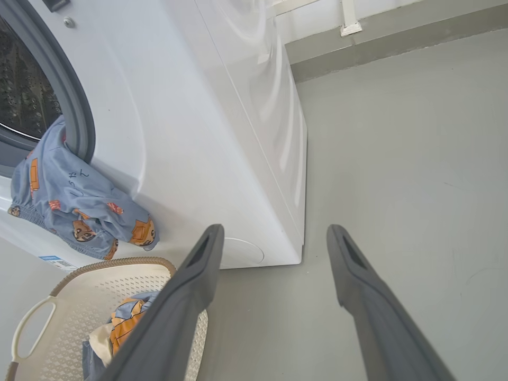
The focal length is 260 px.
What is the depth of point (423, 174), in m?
0.500
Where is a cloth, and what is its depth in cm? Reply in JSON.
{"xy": [68, 200], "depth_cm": 31.5}
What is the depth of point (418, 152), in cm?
53.8
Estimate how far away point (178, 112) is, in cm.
24.7
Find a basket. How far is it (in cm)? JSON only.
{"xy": [84, 298], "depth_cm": 48.3}
